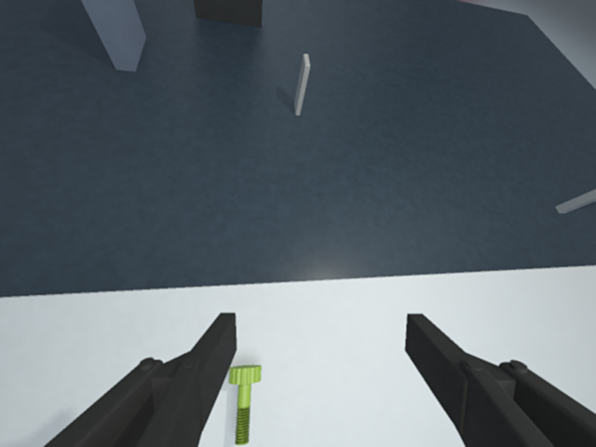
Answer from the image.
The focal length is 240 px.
Prompt: Which has the larger distance to the camera, the spot at pixel (6, 289) or the bolt located at (244, 395)? Reply in plain English.
Response: The spot at pixel (6, 289) is more distant.

Prompt: how far apart the spot at pixel (56, 64) and the bolt located at (244, 395)
I need it in cm. Roughly is fine. Reply in plain English.
Response: I get 259cm.

Prompt: Q: distance between the spot at pixel (250, 222) and the spot at pixel (6, 289)? I need it in cm. Roughly is fine. Reply in plain English.
Response: 116cm

Prompt: What is the depth value of the spot at pixel (88, 70)? I need it in cm. Roughly is fine. Reply in plain English.
Response: Close to 176cm.

Prompt: Compute the depth of the spot at pixel (90, 234) in camera coordinates. I need it in cm. Roughly is fine. Reply in plain English.
Response: The camera is 127cm from the spot at pixel (90, 234).

Prompt: Where along the depth axis is the spot at pixel (250, 222), counting from the camera? I need it in cm. Roughly is fine. Reply in plain English.
Response: 146cm from the camera.

Prompt: Is the spot at pixel (56, 64) nearer to the point the photo was taken from than the spot at pixel (17, 427)? Answer yes or no.
Response: No

Prompt: Could you tell me how far apart the spot at pixel (90, 234) and the spot at pixel (17, 427) really are? I need it in cm. Roughly is fine. Reply in plain English.
Response: My estimate is 123cm.

